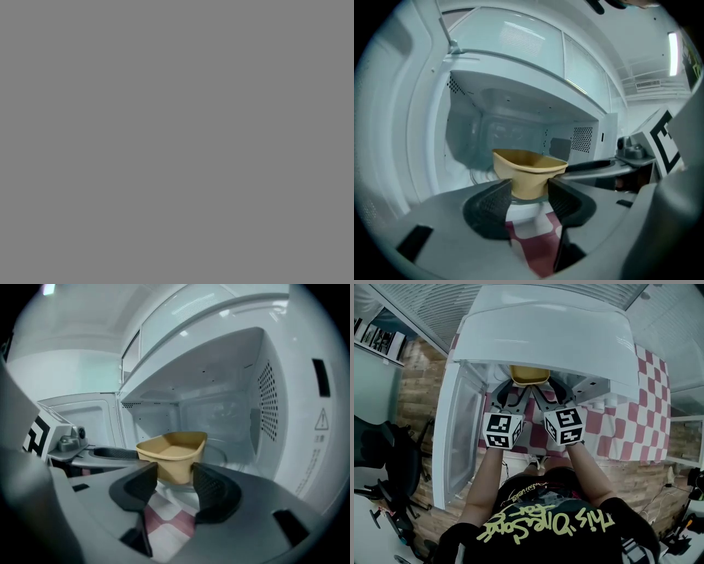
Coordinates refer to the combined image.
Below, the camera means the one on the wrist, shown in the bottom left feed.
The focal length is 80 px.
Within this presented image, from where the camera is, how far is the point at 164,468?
0.324 ft

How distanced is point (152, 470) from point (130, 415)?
19.1 cm

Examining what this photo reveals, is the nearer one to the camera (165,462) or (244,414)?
(165,462)

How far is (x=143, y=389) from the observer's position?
140 millimetres

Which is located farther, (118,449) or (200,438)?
(200,438)

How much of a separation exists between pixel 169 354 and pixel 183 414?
0.33 meters

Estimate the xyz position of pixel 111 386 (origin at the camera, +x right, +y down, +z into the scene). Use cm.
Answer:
(-120.7, -70.2, 125.2)

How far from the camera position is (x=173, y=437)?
212 millimetres

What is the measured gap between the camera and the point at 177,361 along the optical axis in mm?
69

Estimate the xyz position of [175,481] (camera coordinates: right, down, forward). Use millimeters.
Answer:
(1, 81, 98)

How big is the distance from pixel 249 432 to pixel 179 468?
268 mm

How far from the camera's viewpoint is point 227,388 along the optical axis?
214mm

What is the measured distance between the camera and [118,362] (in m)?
1.30

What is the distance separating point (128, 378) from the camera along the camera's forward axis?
0.457 ft

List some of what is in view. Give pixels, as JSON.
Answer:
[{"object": "glass plate", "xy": [222, 448]}]

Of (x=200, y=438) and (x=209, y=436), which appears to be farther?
(x=209, y=436)

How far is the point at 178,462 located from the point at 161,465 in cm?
2.3

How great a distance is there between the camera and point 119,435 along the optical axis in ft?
0.67
